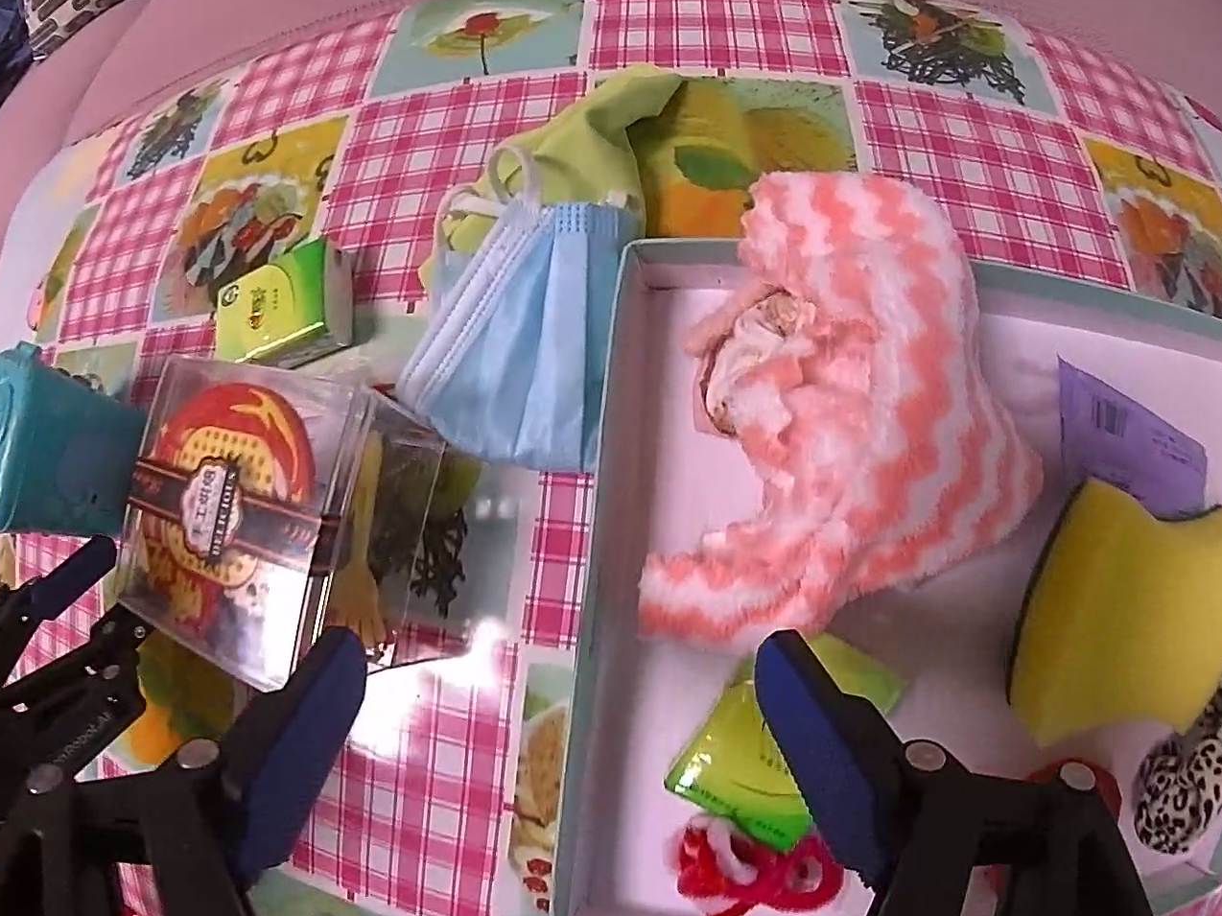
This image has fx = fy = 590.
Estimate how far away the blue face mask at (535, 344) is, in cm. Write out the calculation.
True span ≈ 9.3 cm
Endpoints: (479, 456), (607, 205)
Span in pixels = √((607 − 479)² + (456 − 205)²) = 282 px
Distance = focal length × true span / span in pixels = 590 × 9.3 / 282 = 19.5 cm
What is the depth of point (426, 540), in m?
0.21
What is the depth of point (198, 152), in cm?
29.3
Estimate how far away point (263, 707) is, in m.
0.08
